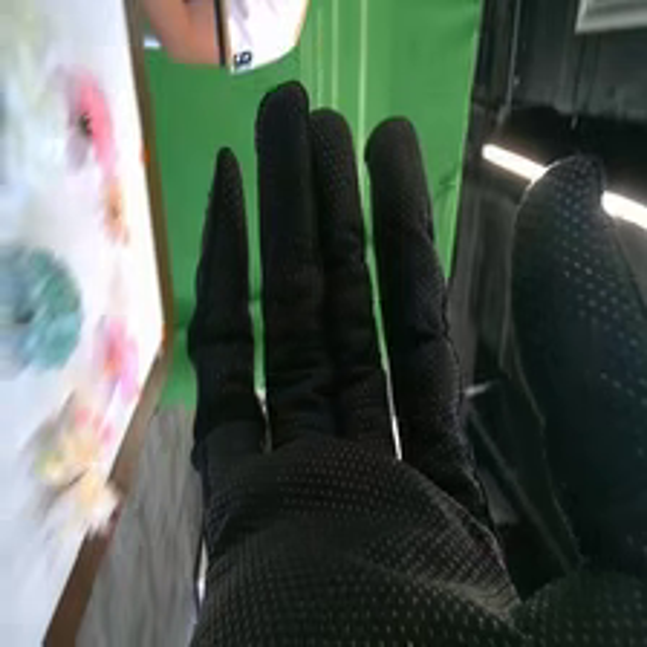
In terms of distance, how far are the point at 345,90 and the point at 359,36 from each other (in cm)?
13.5

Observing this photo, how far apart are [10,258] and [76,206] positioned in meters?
0.072

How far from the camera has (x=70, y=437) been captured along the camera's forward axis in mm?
234

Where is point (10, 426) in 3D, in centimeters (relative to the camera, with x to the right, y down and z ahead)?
(-19.2, 3.6, 19.7)

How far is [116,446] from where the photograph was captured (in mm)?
307

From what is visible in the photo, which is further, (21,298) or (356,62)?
(356,62)

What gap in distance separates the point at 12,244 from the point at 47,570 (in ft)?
0.406

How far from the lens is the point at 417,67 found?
143.5cm

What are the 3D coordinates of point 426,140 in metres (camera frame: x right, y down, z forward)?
(0.463, -0.475, 1.517)

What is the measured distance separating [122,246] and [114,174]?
0.041 m

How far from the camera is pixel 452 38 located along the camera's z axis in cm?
145.1

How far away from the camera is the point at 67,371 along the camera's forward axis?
24.5 cm

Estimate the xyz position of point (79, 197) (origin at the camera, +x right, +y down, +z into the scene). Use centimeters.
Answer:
(-20.6, -5.8, 26.9)

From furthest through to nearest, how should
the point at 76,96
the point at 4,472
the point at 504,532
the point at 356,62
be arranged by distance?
the point at 504,532, the point at 356,62, the point at 76,96, the point at 4,472

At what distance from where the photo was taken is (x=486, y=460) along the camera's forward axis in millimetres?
3284

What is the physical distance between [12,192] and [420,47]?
58.93 inches

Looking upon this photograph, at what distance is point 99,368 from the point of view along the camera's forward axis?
0.287m

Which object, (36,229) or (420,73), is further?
(420,73)

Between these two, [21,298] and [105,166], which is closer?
[21,298]

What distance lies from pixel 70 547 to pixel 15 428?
0.071 m

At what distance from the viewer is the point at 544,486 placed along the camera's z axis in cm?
257.1

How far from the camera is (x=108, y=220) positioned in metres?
0.312

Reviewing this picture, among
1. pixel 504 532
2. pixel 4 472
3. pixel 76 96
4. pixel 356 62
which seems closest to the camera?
pixel 4 472
